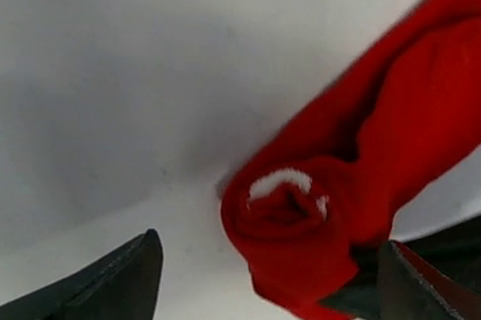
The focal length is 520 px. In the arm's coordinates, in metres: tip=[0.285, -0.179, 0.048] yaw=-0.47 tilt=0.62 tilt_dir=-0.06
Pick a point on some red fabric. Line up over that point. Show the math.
Red fabric: pixel (433, 89)
Where the gripper would land: (207, 178)
Offset right in the picture ≈ 0.090 m
Offset up in the picture ≈ 0.014 m
Picture right, in the arm's axes = (cos(yaw), sin(yaw)) = (cos(-0.47), sin(-0.47)) = (0.892, -0.453)
Picture up, in the arm's axes = (-sin(yaw), cos(yaw)) = (0.453, 0.892)
Move = offset right · picture right + offset up · picture up = 0.090 · (0.892, -0.453) + 0.014 · (0.453, 0.892) = (0.087, -0.028) m
Target = tip + move = (0.285, -0.179) + (0.087, -0.028) = (0.372, -0.207) m
Length of the move = √(0.087² + (-0.028)²) = 0.091 m
Lined up before the move (within 0.02 m)? 0.091 ≥ 0.02, so no
